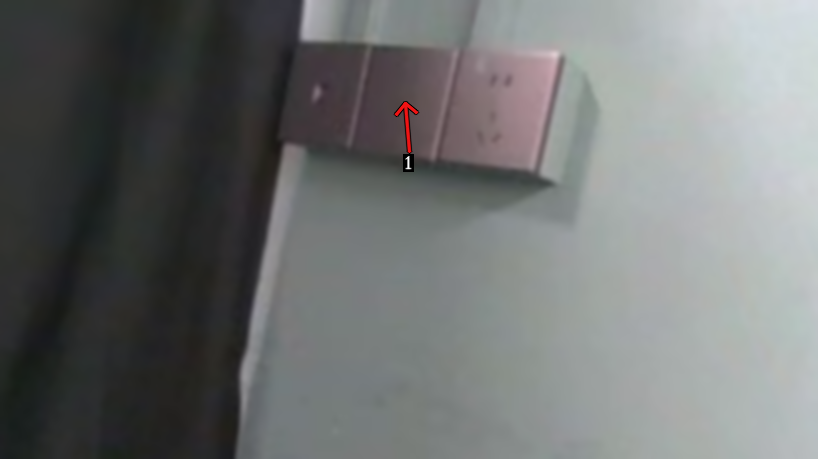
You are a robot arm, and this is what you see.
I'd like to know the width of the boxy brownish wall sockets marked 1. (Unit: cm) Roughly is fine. 9
